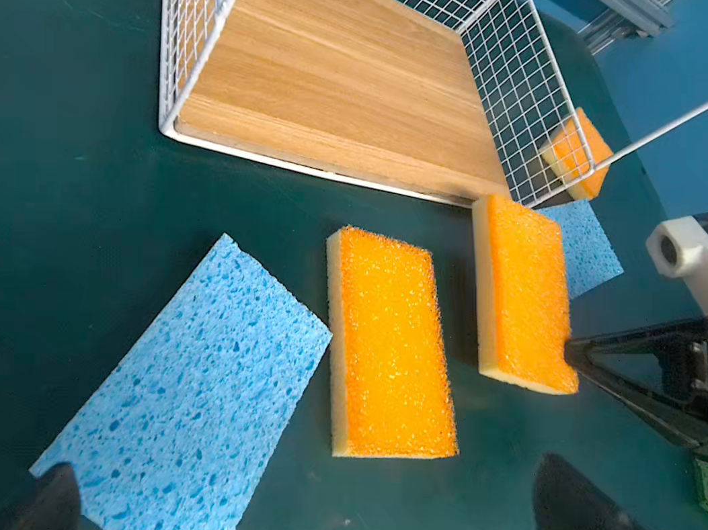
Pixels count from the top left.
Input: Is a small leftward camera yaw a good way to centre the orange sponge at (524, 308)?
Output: no
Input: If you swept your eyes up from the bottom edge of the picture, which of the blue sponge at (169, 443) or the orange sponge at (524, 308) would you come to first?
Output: the blue sponge
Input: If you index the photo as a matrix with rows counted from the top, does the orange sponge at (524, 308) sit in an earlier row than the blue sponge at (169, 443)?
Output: yes
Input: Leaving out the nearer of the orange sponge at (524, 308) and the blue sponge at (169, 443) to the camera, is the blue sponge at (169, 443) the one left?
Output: no
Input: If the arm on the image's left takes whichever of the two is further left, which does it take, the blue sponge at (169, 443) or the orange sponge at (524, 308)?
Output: the blue sponge
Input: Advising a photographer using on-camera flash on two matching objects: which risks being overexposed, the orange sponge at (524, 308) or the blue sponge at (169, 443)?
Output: the blue sponge
